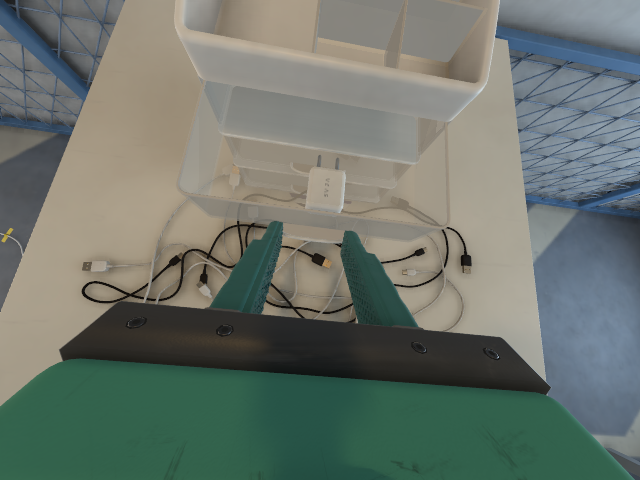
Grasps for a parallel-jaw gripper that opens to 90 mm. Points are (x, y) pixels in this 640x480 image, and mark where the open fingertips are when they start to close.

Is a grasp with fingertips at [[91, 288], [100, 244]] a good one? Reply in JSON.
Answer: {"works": true}

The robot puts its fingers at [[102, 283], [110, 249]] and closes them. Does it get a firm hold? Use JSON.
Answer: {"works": true}

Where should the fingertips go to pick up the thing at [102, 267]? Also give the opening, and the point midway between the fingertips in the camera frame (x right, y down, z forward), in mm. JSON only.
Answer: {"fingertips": [[96, 284], [107, 249]], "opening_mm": 51, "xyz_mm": [-314, 38, 340]}

